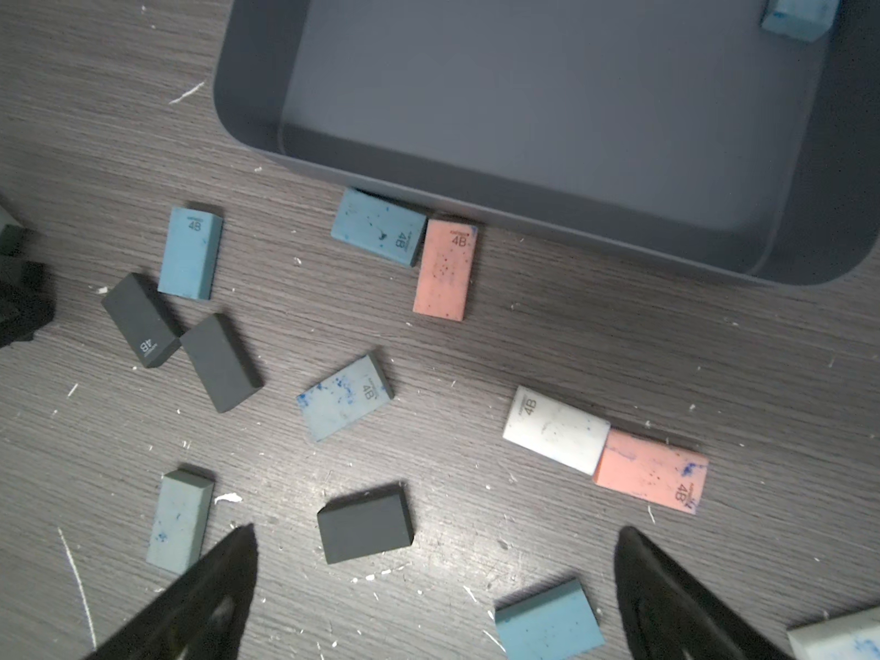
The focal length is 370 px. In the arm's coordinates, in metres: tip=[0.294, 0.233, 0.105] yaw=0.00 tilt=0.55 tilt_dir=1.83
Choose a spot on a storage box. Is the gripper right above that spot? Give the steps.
Storage box: pixel (561, 85)
Spot straight below the gripper: (476, 451)
Offset right in the picture ≈ 0.042 m
Offset up in the picture ≈ 0.170 m
Picture right, in the arm's axes = (cos(yaw), sin(yaw)) = (cos(0.00), sin(0.00)) = (1.000, 0.000)
Picture up, in the arm's axes = (-sin(yaw), cos(yaw)) = (0.000, 1.000)
Move = offset right × picture right + offset up × picture up = 0.042 × (1.000, 0.000) + 0.170 × (0.000, 1.000) = (0.042, 0.170) m
New position = tip + move = (0.294, 0.233) + (0.042, 0.170) = (0.336, 0.403) m
Distance to move = √(0.042² + 0.170²) = 0.175 m
Lined up (within 0.02 m)? 0.175 ≥ 0.02, so no
